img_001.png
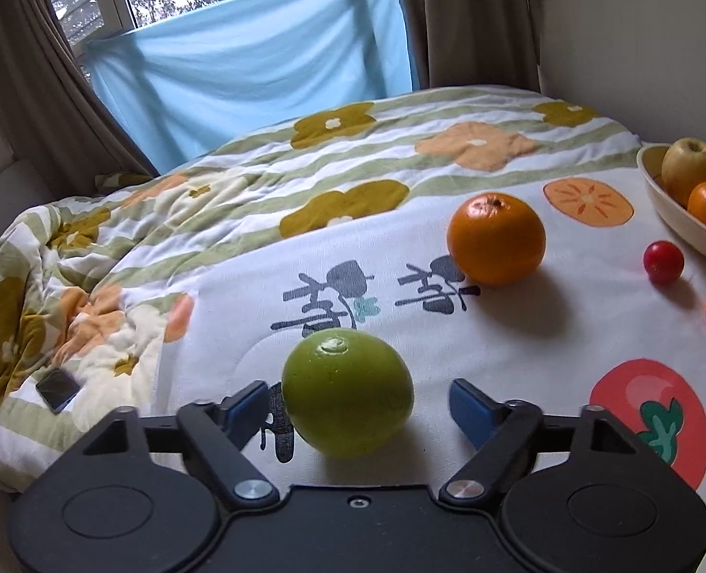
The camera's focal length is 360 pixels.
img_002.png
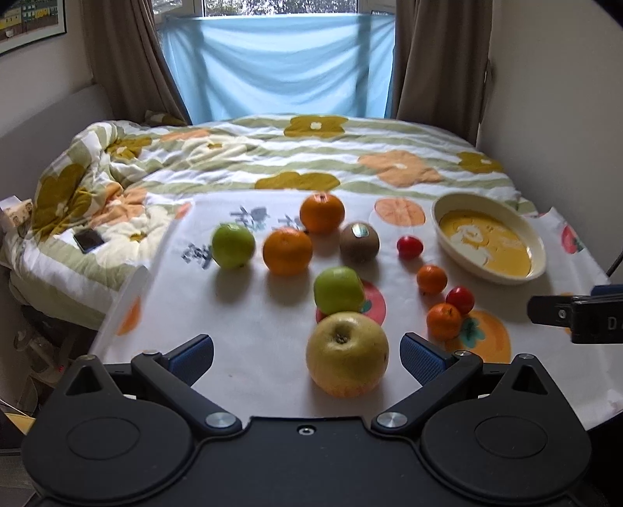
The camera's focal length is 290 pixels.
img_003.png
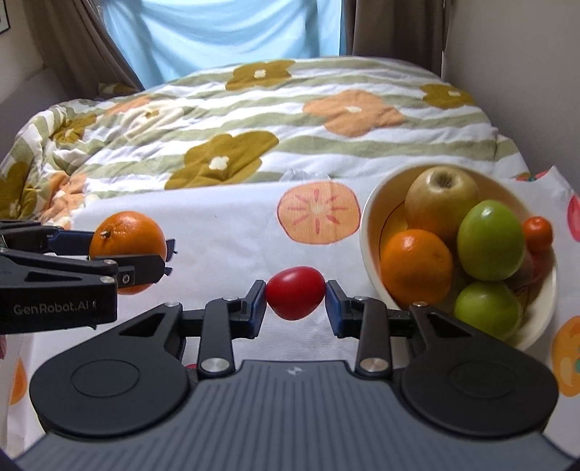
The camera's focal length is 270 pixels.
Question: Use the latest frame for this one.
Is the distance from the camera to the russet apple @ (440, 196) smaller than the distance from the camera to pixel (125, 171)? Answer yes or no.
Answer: yes

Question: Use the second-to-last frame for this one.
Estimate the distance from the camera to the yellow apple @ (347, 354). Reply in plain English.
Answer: 21.1 cm or so.

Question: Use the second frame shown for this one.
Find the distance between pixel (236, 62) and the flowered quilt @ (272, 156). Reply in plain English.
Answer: Roughly 84.7 cm.

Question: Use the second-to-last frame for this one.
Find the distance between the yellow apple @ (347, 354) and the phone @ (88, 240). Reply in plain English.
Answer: About 85.6 cm, straight-line.

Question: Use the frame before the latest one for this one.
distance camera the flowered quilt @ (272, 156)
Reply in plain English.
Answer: Estimated at 100.7 cm.

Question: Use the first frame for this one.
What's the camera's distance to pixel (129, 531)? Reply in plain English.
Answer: Estimated at 4.1 cm.

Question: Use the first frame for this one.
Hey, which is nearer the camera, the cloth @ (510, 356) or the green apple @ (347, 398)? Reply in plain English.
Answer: The green apple is closer.

